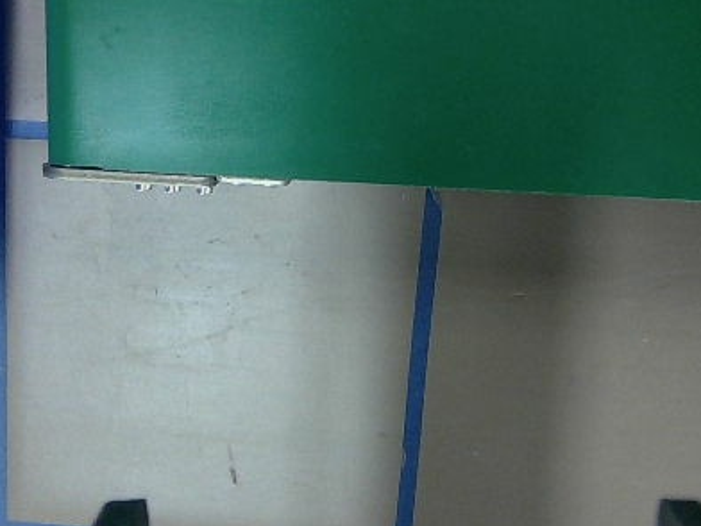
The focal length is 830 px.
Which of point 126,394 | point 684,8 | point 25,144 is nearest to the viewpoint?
point 684,8

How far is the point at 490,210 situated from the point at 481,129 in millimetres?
87

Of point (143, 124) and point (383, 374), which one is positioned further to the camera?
point (383, 374)

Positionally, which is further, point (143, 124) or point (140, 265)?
point (140, 265)

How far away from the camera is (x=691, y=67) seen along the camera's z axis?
14.47 inches

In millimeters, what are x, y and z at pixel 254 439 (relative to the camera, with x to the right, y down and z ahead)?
(-56, 102, 487)

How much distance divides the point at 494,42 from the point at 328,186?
0.129 m

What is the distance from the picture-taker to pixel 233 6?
36.3 centimetres

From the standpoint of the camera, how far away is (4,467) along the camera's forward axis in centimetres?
49.3

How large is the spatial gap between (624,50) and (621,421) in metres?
0.221

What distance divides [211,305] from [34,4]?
186mm

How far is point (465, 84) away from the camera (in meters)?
0.370

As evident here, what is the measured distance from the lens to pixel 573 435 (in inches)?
19.08

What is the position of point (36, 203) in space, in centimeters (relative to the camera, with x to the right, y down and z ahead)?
(-17.3, -3.3, 45.5)

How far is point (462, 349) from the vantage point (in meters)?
0.473

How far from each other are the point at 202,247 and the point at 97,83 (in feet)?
0.393

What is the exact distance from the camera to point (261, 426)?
1.593 feet

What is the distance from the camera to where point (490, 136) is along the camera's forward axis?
37.5 centimetres

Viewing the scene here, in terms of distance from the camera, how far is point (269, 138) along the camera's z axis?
376mm

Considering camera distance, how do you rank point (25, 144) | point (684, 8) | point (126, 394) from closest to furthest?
point (684, 8) → point (25, 144) → point (126, 394)

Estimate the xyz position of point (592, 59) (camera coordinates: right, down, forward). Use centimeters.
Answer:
(10.8, -9.1, 36.7)

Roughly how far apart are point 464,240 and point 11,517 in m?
0.314

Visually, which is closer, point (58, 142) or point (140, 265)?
point (58, 142)
